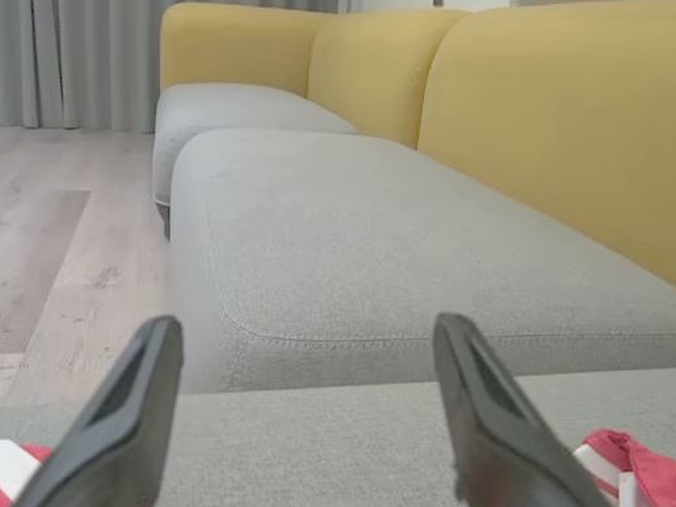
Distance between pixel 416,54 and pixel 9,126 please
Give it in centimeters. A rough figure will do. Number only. 248
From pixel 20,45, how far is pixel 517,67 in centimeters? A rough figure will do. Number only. 285
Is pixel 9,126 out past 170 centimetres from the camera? yes
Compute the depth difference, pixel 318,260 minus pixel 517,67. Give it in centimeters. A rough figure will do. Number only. -56
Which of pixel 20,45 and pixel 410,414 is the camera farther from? pixel 20,45
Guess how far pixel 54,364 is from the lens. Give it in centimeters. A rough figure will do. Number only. 108
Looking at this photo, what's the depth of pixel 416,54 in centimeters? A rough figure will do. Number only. 165
